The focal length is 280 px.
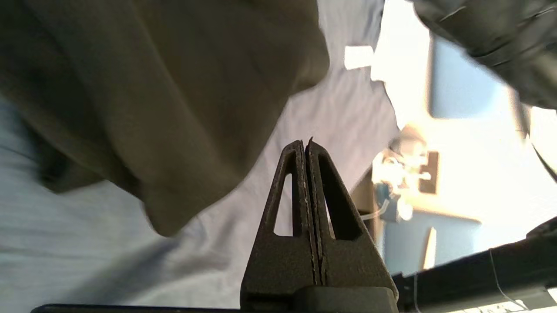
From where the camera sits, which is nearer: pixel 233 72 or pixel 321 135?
pixel 233 72

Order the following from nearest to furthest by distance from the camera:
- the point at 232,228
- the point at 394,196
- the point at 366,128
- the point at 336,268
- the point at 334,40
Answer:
the point at 336,268, the point at 232,228, the point at 334,40, the point at 366,128, the point at 394,196

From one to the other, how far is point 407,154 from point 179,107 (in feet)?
4.782

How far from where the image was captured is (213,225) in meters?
0.349

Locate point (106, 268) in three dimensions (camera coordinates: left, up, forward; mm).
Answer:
(149, -94, 242)

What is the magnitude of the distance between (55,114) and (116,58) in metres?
0.057

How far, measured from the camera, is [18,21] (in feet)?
0.579

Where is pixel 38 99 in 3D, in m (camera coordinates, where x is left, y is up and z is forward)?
(0.159, 0.040, 0.185)

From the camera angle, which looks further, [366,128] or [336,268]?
[366,128]

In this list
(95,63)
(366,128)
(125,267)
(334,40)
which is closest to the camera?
(95,63)

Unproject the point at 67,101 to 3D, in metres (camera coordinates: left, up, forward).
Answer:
(0.143, 0.040, 0.190)

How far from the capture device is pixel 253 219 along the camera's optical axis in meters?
0.417

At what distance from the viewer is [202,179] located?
0.787 feet

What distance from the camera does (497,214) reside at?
1.418 meters

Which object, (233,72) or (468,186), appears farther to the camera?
(468,186)

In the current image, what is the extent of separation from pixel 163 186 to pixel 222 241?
0.532ft

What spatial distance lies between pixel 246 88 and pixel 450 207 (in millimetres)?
1564

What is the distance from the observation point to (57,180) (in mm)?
209

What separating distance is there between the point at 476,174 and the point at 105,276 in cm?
163.4

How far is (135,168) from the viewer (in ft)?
0.664

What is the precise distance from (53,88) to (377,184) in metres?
1.259

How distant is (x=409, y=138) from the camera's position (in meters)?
1.494

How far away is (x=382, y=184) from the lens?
130.6cm
